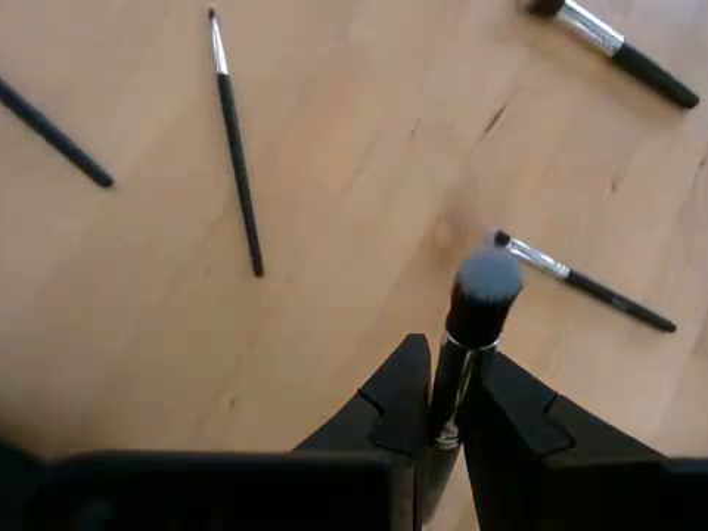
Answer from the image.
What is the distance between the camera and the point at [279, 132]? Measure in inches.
9.4 inches.
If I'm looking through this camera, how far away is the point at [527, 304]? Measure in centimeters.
25.9 centimeters.
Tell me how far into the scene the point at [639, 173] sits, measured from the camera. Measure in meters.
0.290 meters.
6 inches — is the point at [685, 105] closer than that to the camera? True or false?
False.
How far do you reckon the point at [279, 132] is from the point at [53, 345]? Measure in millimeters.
137 millimeters.
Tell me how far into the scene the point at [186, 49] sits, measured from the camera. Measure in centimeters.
23.4 centimeters.
